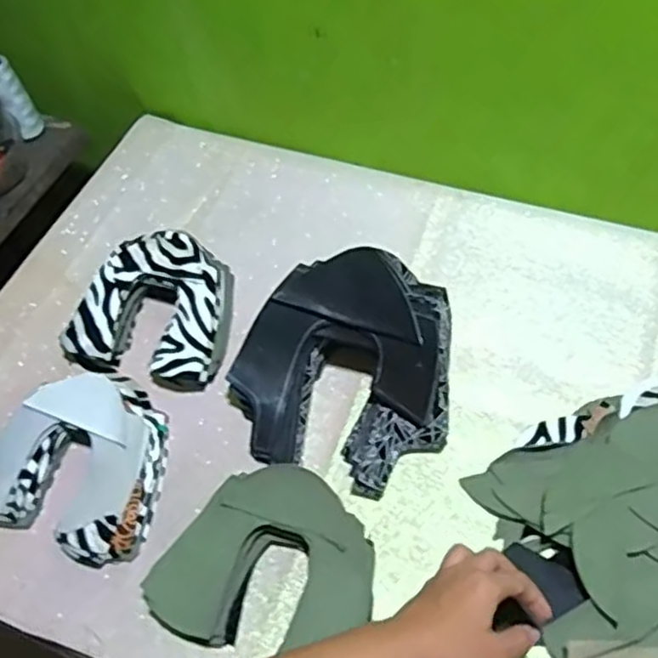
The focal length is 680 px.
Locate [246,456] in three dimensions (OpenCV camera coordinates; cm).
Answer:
(-8.0, 12.2, 65.4)

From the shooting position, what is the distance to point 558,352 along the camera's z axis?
0.68m

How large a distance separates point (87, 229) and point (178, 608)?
0.46 meters

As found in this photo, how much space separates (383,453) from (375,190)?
357 mm

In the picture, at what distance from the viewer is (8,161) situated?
2.821 feet

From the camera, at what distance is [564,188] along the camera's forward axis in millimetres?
773

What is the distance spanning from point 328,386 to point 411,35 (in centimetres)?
36.4

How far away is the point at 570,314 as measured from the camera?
705mm

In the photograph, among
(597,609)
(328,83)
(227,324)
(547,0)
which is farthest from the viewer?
(328,83)

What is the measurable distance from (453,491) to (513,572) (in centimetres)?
12.0

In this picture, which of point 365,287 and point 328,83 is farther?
point 328,83

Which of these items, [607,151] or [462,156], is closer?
[607,151]

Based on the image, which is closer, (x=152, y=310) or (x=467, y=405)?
(x=467, y=405)

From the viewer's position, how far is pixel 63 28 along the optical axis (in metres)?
0.92

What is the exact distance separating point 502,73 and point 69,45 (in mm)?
611

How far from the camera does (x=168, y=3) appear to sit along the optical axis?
0.79 m

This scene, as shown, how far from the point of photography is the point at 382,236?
781 millimetres

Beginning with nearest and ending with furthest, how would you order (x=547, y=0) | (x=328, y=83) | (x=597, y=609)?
(x=597, y=609)
(x=547, y=0)
(x=328, y=83)

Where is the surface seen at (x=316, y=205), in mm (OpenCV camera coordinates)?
(-15, -148, 813)

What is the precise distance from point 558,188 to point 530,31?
0.663 ft

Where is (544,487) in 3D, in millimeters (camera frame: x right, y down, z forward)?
(185, 136, 583)

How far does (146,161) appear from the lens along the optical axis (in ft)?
2.84

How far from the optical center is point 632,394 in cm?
61.6
